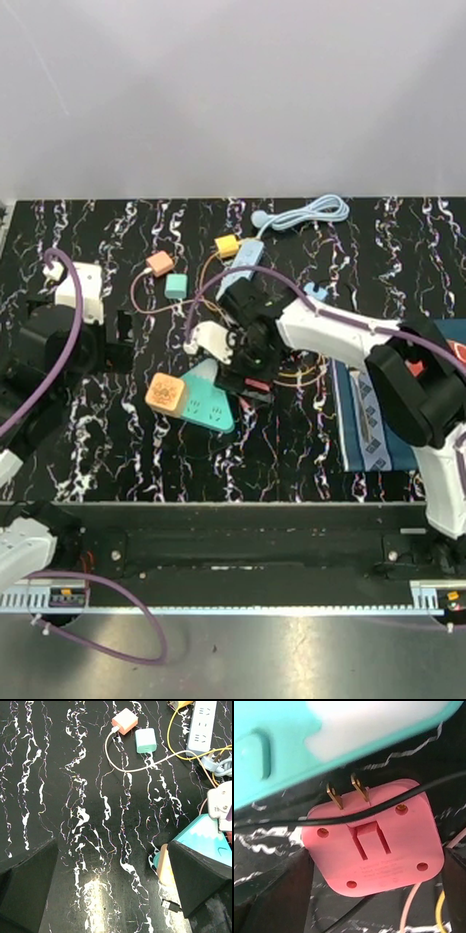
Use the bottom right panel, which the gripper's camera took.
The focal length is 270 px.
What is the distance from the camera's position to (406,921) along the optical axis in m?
0.185

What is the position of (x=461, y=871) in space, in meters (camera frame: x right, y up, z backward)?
(0.043, -0.021, -0.101)

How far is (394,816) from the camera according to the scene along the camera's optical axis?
4.71 inches

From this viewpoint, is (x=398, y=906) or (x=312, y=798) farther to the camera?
(x=398, y=906)

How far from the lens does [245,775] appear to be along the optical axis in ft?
0.317

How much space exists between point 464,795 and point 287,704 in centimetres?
9.4

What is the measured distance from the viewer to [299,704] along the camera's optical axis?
0.256 ft

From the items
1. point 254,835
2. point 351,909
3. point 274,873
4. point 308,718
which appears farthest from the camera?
point 351,909

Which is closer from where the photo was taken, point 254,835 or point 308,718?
point 308,718

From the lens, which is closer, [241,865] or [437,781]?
[437,781]

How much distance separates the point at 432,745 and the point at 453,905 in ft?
0.233

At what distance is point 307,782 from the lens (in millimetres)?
139

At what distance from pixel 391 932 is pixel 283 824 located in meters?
0.110

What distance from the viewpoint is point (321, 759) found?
0.278 feet

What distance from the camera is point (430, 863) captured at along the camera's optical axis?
0.423 feet

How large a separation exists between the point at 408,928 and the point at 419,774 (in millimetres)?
116

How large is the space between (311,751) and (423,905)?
13.4 cm

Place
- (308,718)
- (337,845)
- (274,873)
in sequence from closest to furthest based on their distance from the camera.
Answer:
1. (308,718)
2. (274,873)
3. (337,845)

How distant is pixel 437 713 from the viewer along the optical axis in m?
0.068

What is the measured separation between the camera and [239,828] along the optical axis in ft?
0.522

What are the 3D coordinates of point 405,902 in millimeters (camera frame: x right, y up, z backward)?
(36, -56, -175)

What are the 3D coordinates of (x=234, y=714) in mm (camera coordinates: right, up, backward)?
(-35, 31, -86)

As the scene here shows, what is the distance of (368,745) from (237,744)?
0.043 metres
